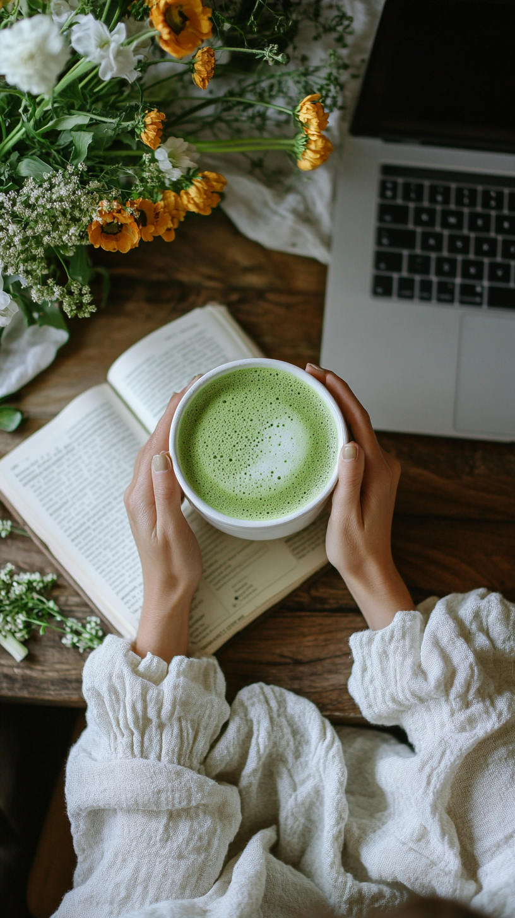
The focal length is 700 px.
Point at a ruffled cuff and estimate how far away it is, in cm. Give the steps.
Location: (153, 706)
Edge pixels: (82, 690), (224, 720)
Span in pixels = √((224 - 82)² + (720 - 690)²) = 145 px
Actual span ≈ 9.8 cm
Depth = focal length · actual span / span in pixels = 700 · 9.8 / 145 = 47.3 cm
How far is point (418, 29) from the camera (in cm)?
46.4
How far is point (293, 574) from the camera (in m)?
0.53
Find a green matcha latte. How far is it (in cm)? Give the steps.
Location: (257, 444)
Edge pixels: (177, 442), (337, 444)
Span in pixels = √((337 - 177)² + (444 - 442)²) = 160 px
Actual span ≈ 10.2 cm
Depth = focal length · actual span / span in pixels = 700 · 10.2 / 160 = 44.6 cm
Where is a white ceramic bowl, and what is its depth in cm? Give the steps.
Location: (259, 524)
Edge pixels: (255, 357), (262, 539)
Span in pixels = √((262 - 255)² + (539 - 357)²) = 182 px
Actual span ≈ 11.1 cm
Depth = focal length · actual span / span in pixels = 700 · 11.1 / 182 = 42.7 cm
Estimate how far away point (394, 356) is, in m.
0.56
